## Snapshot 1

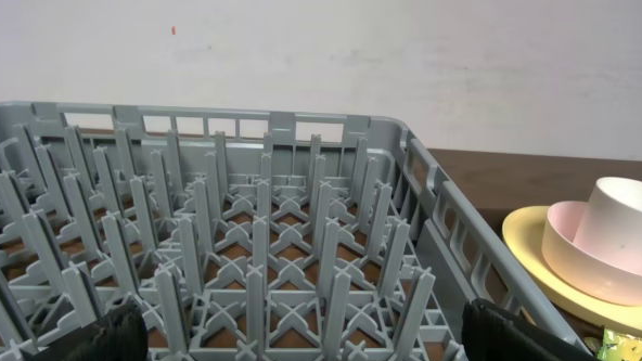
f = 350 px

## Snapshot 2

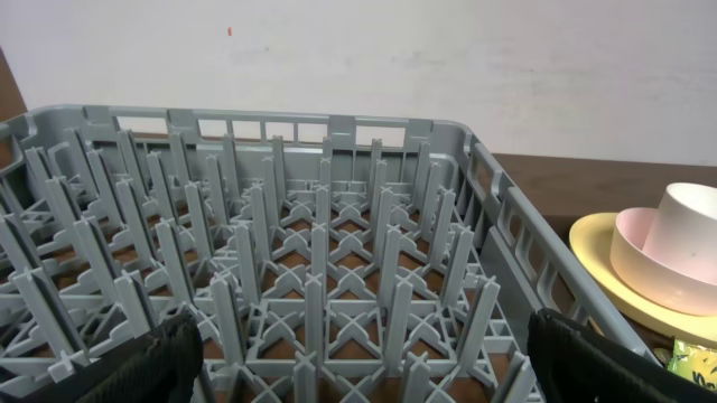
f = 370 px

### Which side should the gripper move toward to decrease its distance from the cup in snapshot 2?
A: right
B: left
A

